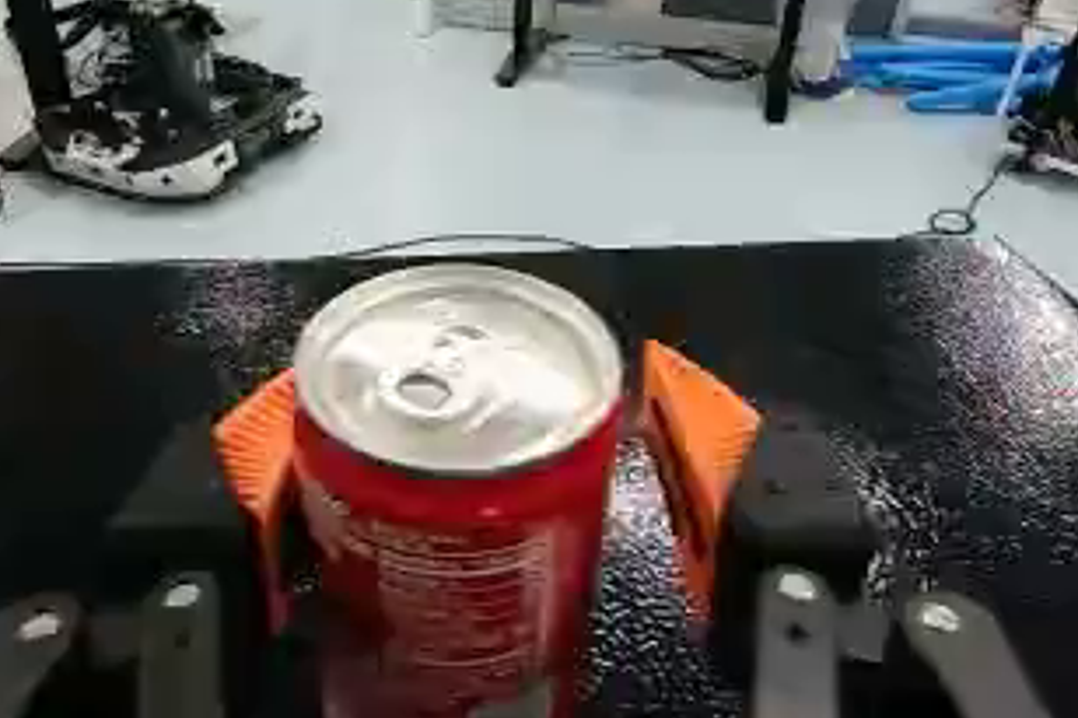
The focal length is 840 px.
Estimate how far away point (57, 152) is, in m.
2.00
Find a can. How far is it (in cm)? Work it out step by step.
Pixel: (456, 383)
Opposite edges: (316, 546), (600, 546)
Span in pixels = 600 - 316 = 284 px
True span ~ 4.7 cm
Distance = focal length * true span / span in pixels = 840 * 4.7 / 284 = 13.9 cm
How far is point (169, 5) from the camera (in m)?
2.05
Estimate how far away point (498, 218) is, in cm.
202.8
